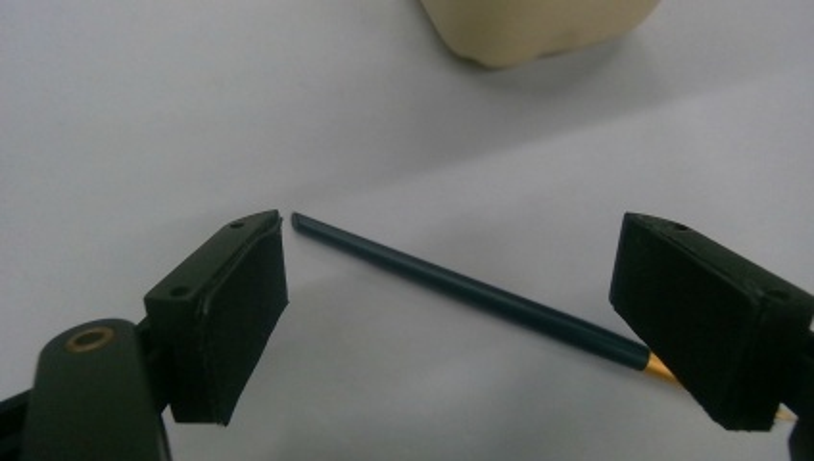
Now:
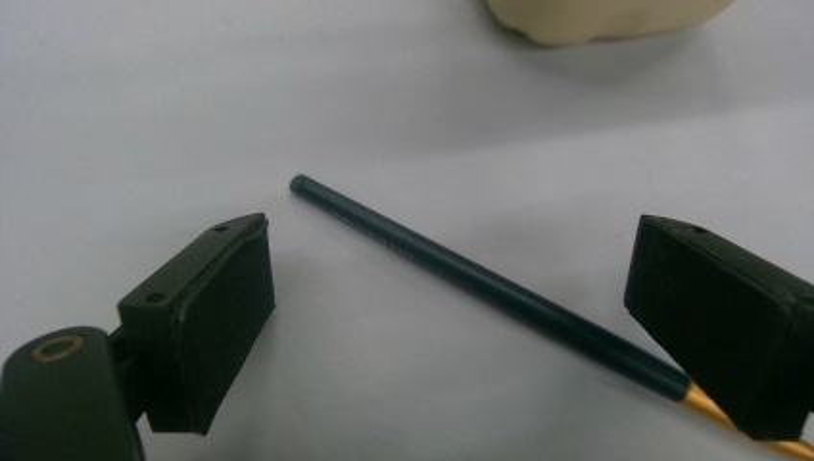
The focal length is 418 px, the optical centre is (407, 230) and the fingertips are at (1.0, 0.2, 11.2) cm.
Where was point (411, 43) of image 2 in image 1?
[380, 80]
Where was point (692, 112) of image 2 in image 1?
[631, 110]
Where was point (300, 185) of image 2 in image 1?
[297, 222]
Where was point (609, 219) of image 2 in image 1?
[562, 217]
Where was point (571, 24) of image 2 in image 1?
[515, 46]
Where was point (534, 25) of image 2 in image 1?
[484, 52]
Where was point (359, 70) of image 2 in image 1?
[336, 109]
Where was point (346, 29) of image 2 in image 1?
[321, 75]
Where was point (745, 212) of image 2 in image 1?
[688, 194]
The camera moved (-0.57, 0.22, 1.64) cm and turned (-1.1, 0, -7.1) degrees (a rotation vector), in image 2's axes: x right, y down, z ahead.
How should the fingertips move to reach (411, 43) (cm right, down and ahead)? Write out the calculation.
Match in image 1: (380, 80)
Lens distortion: small
Without the rotation = (380, 80) rotated by (1.1, 0, 7.1) degrees = (399, 69)
Shift in y = 69 − 43 = 26 px
Pixels from centre = 69 − 230 = -161 px
Depth = (focal length × move down − pixels from centre × move ahead) / shift = (418 × 0.22 − (-161) × 1.64) / 26 = (91.96 − (-264.04)) / 26 = 356 / 26 = 13.7 cm
Right of the camera = (x − centre x) × depth / focal length = (411 − 407) × 13.7 / 418 = 0.1 cm
Down from the camera = (y − centre y) × depth / focal length = (43 − 230) × 13.7 / 418 = -6.1 cm
From the fingertips = (right, down, depth) − fingertips = (0.1, -6.1, 13.7) − (1.0, 0.2, 11.2) = (-0.9, -6.3, 2.5) cm
If I closed now, would that point be between the fingertips? no
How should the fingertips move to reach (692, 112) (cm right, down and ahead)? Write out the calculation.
Match in image 1: (631, 110)
Lens distortion: small
Without the rotation = (631, 110) rotated by (1.1, 0, 7.1) degrees = (646, 130)
Shift in x = 646 − 692 = -46 px
Pixels from centre = 646 − 407 = 239 px
Depth = (focal length × move right − pixels from centre × move ahead) / shift = (418 × (-0.57) − 239 × 1.64) / (-46) = (-238.26 − 391.96) / (-46) = -630.22 / (-46) = 13.7 cm
Right of the camera = (x − centre x) × depth / focal length = (692 − 407) × 13.7 / 418 = 9.3 cm
Down from the camera = (y − centre y) × depth / focal length = (112 − 230) × 13.7 / 418 = -3.9 cm
From the fingertips = (right, down, depth) − fingertips = (9.3, -3.9, 13.7) − (1.0, 0.2, 11.2) = (8.3, -4.1, 2.5) cm
If I closed now, would that point be between the fingertips? no
